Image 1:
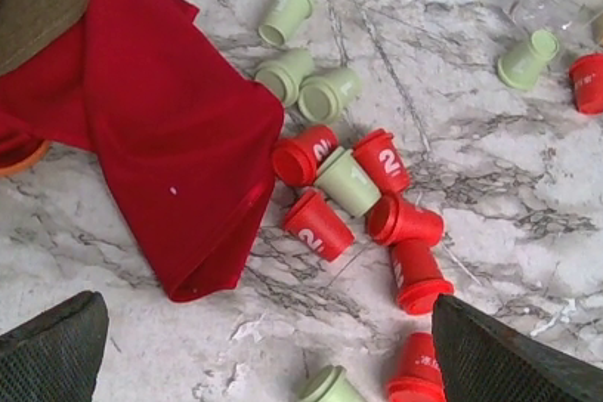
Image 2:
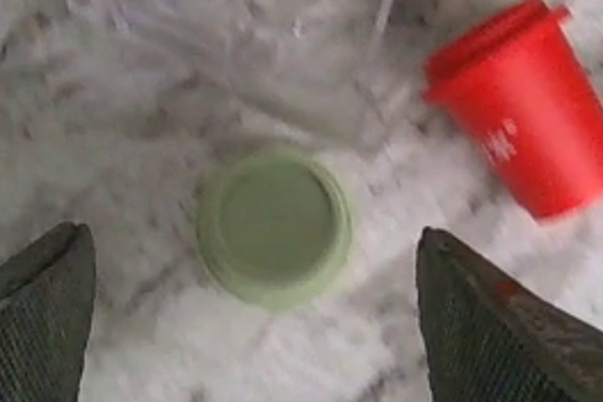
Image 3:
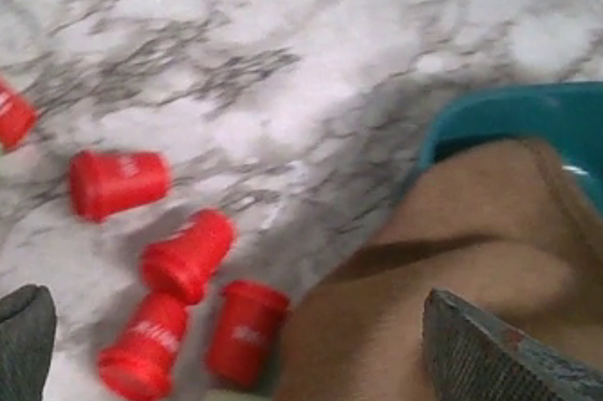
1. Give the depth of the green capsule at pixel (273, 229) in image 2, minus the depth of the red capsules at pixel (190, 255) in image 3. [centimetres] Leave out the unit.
-15.0
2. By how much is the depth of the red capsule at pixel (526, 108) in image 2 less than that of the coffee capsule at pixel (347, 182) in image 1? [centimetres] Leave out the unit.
19.8
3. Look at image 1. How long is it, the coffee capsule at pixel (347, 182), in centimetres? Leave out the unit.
4.4
